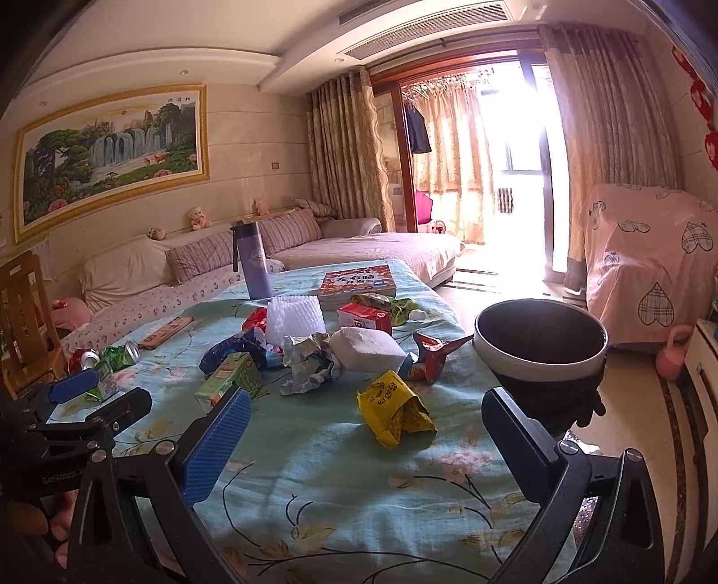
What's the straight distance from the spot at pixel (500, 221) over to the spot at pixel (227, 247) in cm? Tell me briefly.
Answer:
Around 318.7 centimeters.
in the picture how much farther away the spot at pixel (227, 247) is than the spot at pixel (384, 362)
Answer in cm. Tell me briefly.
Answer:
It's 179.1 centimeters farther away.
The spot at pixel (147, 442) from the spot at pixel (201, 327), distance in cm? Tell me briefly.
Answer:
Roughly 36.6 centimeters in a straight line.
Depth estimate for the spot at pixel (201, 327), please. Answer in cm. Tell me briefly.
Answer:
54.7 centimeters or so.
Compute the depth of the spot at pixel (242, 446) in camera coordinates. Answer in cm. Tell me briefly.
Answer:
Roughly 22.9 centimeters.
Find the distance between the spot at pixel (517, 317) and the spot at pixel (384, 362). Answer in cm. Tell me briefly.
Answer:
I get 25.8 centimeters.
What's the camera depth reading for the spot at pixel (500, 221) in cm? Tell me briefly.
Answer:
317.8 centimeters.
Pick the nearer of the spot at pixel (147, 442) and the spot at pixel (517, 317). Tell me briefly.
Answer:
Should be the spot at pixel (147, 442).
